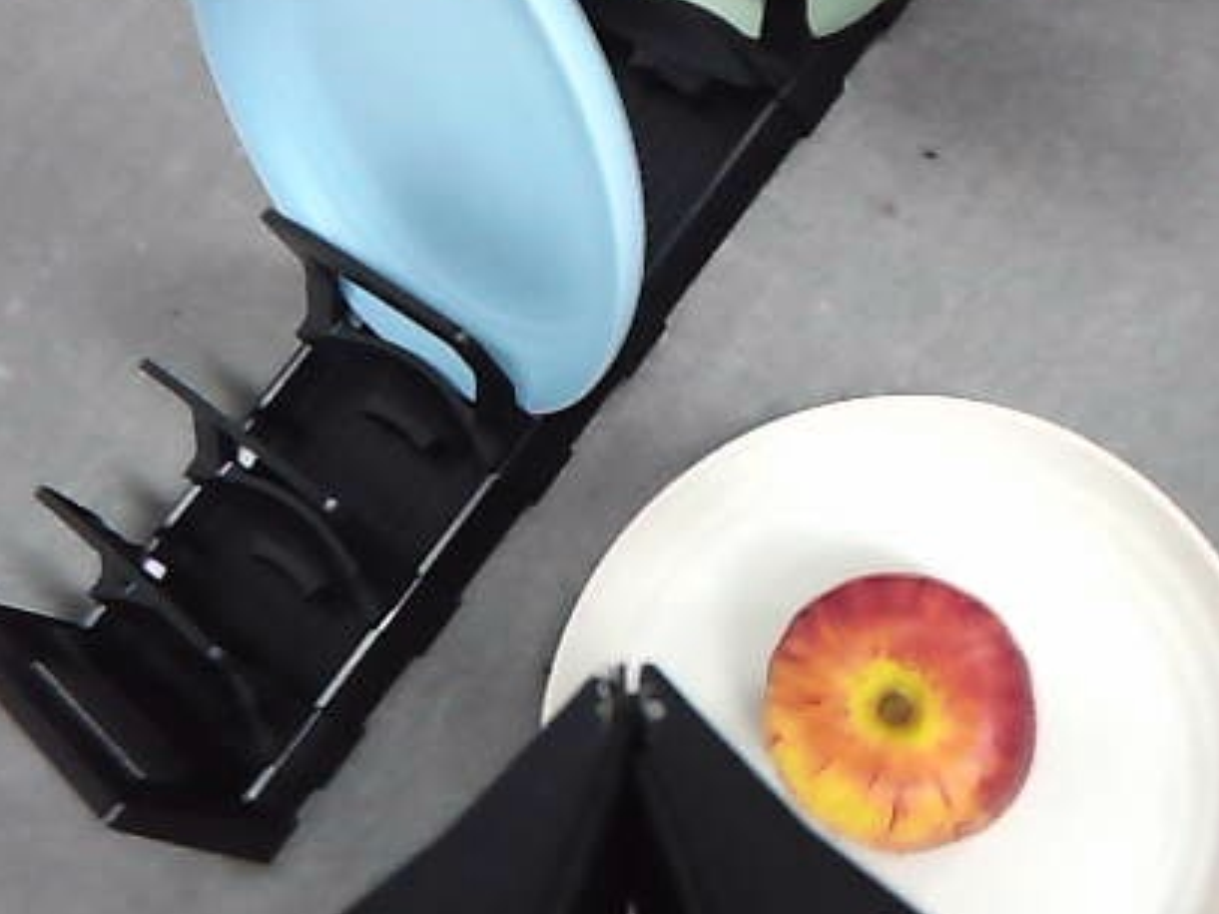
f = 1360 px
Query: Which direction, right or left, would a robot push the apple to get it to the blue plate @ 402,52?
Result: left
Query: To place the blue plate @ 402,52 at the apple, would a person move it down or up in the picture?
Result: down
Query: Is the apple over 3.6 cm wide?
Result: yep
